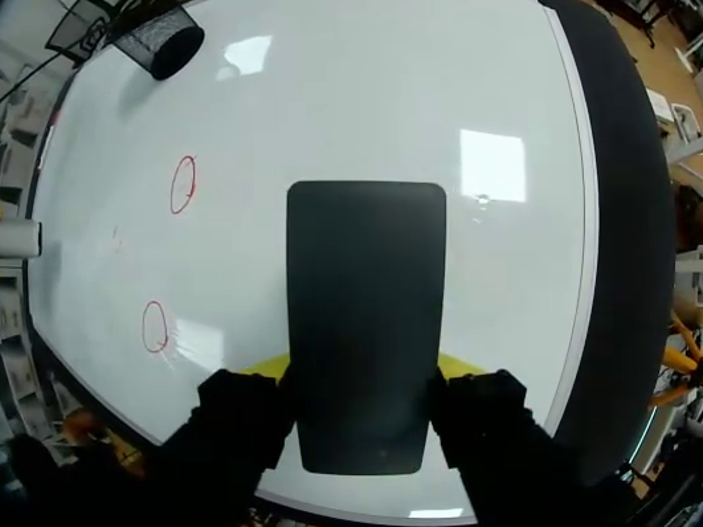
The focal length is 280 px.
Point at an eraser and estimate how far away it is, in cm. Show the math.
Position in the image: (364, 317)
Edge pixels: (289, 328), (440, 328)
Apparent size = 440 - 289 = 151 px
Physical size: about 4.7 cm
Distance from the camera = focal length * physical size / apparent size = 280 * 4.7 / 151 = 8.7 cm
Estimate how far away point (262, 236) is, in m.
0.193
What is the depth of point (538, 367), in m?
0.163
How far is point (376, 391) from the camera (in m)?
0.083
